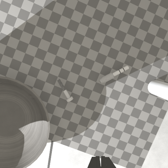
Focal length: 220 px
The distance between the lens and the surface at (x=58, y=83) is 36 centimetres.
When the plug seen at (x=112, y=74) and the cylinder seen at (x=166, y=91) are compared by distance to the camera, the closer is the cylinder.
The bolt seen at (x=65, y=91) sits 35 centimetres from the camera.
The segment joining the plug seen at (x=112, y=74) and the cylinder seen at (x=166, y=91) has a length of 9 centimetres.
